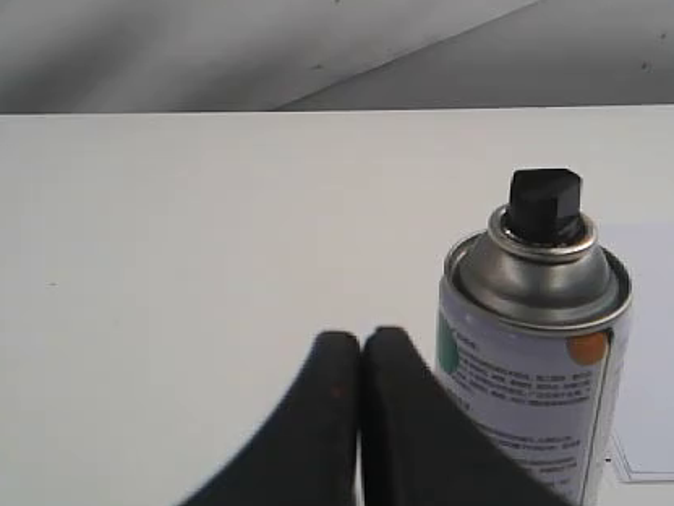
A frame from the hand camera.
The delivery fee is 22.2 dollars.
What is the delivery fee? The delivery fee is 22.2 dollars.
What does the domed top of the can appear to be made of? It appears to be made of shiny silver metal.
Depth estimate for the point at [15, 60], please. (Unit: millimeters) Just the number. 759
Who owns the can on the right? I can't tell who owns it from the photo.
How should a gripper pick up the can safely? Grip it gently around its body, without squeezing hard or pressing on the top.
Not the pixel distance, the real one: how far is the spray can at [538, 341] from the point at [559, 91]? (Unit: millimeters) Just the number. 603
